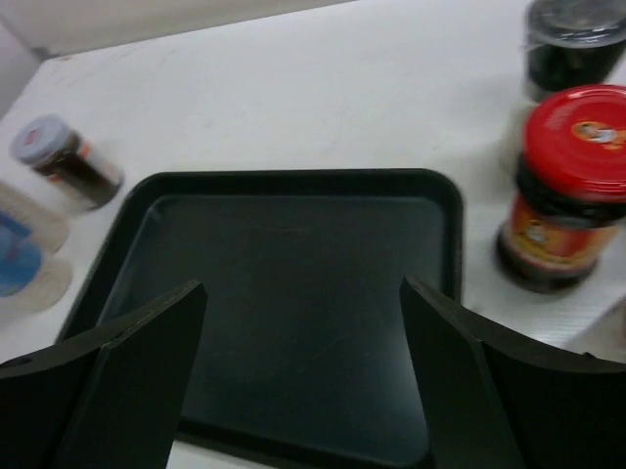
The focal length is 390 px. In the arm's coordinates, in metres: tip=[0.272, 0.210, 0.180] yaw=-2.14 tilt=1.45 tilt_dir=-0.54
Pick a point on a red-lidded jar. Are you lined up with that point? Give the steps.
Red-lidded jar: at (568, 210)
Going straight down, the gripper lands at: (372, 378)
Error right in the picture ≈ 0.119 m
Error up in the picture ≈ 0.045 m
Picture right, in the arm's axes = (cos(yaw), sin(yaw)) = (cos(-2.14), sin(-2.14)) = (-0.539, -0.842)
Picture up, in the arm's axes = (-sin(yaw), cos(yaw)) = (0.842, -0.539)
Move = error right × picture right + error up × picture up = 0.119 × (-0.539, -0.842) + 0.045 × (0.842, -0.539) = (-0.026, -0.124) m
Target = tip + move = (0.272, 0.210) + (-0.026, -0.124) = (0.246, 0.086) m
Length of the move = √((-0.026)² + (-0.124)²) = 0.127 m
Lined up (within 0.02 m)? 0.127 ≥ 0.02, so no
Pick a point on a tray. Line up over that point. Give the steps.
Tray: at (300, 256)
Going straight down, the gripper lands at: (372, 378)
Error right in the picture ≈ -0.054 m
Error up in the picture ≈ 0.109 m
Picture right, in the arm's axes = (cos(yaw), sin(yaw)) = (cos(-2.14), sin(-2.14)) = (-0.539, -0.842)
Picture up, in the arm's axes = (-sin(yaw), cos(yaw)) = (0.842, -0.539)
Move = error right × picture right + error up × picture up = -0.054 × (-0.539, -0.842) + 0.109 × (0.842, -0.539) = (0.121, -0.013) m
Target = tip + move = (0.272, 0.210) + (0.121, -0.013) = (0.393, 0.197) m
Length of the move = √(0.121² + (-0.013)²) = 0.122 m
Lined up before the move (within 0.02 m)? 0.122 ≥ 0.02, so no
